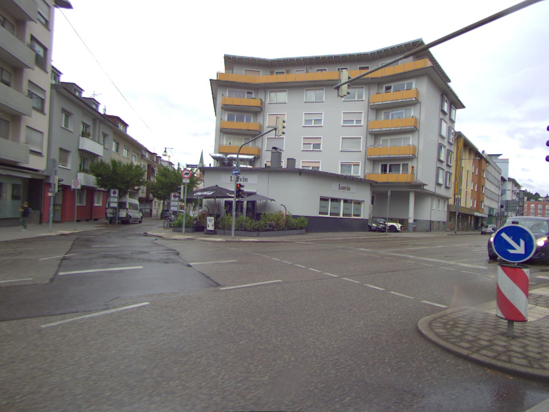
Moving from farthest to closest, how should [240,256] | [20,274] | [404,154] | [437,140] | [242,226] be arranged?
[437,140], [404,154], [242,226], [240,256], [20,274]

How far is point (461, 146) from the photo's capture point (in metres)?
52.4

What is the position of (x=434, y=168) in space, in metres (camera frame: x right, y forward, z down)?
(18.42, 39.48, -4.17)

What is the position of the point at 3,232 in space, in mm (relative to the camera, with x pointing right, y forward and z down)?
(-13447, 16366, 1290)

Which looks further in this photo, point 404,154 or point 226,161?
point 404,154

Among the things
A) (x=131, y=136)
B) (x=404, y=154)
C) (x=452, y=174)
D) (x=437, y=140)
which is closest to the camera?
(x=404, y=154)

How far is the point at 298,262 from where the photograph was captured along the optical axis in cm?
999

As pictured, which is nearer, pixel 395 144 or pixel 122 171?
pixel 122 171

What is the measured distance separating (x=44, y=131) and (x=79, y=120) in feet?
19.6

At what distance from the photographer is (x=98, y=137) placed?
33629mm

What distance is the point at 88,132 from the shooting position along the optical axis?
31.9 metres

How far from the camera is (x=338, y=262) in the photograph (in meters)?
10.5

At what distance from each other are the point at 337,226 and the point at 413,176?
14.2m

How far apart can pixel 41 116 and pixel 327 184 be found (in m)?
20.9

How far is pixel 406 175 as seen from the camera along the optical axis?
115 ft

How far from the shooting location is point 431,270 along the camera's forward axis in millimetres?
9620

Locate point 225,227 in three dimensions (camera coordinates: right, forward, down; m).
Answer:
(-3.19, 21.96, 1.38)

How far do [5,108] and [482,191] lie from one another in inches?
2964

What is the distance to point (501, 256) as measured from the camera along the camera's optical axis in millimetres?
4115

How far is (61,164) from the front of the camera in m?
27.1

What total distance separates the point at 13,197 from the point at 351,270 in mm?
22880

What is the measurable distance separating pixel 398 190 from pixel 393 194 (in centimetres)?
69

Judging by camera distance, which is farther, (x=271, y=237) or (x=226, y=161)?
(x=226, y=161)
